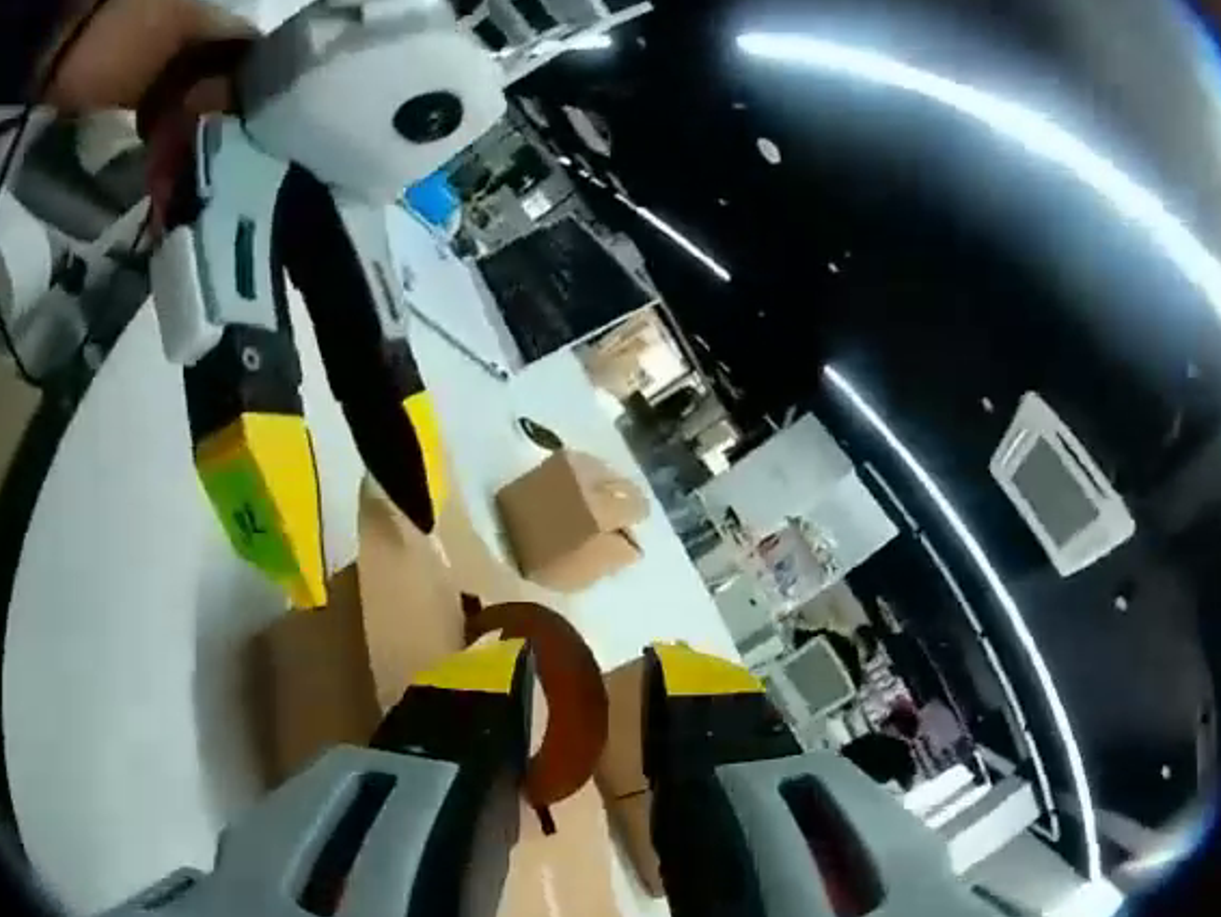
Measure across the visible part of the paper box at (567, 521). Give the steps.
Actual span ≈ 12.6 cm
Edges: (514, 549), (635, 486)
Span in pixels = √((635 − 514)² + (549 − 486)²) = 136 px
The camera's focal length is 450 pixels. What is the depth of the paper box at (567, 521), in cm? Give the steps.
Depth = focal length × actual span ÷ span in pixels = 450 × 12.6 ÷ 136 = 41.7 cm
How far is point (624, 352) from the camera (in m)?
5.152
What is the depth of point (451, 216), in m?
1.014
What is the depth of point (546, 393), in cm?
88.7
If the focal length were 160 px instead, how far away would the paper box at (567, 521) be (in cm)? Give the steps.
Depth = focal length × actual span ÷ span in pixels = 160 × 12.6 ÷ 136 = 14.8 cm
